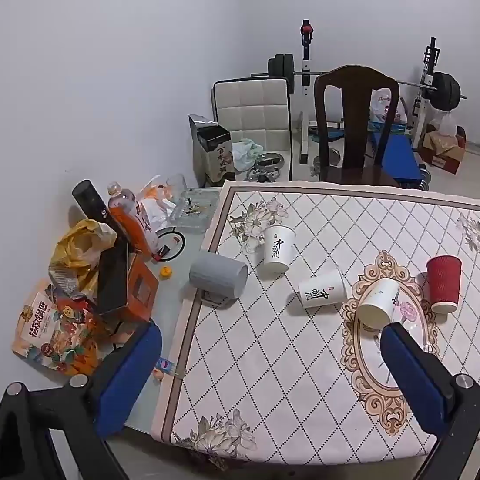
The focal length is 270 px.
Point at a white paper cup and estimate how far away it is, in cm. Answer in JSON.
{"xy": [280, 250], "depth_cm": 55.9}
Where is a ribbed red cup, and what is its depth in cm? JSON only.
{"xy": [442, 267], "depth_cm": 47.7}
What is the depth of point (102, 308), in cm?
42.5
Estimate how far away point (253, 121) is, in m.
1.320
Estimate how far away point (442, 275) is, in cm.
47.2
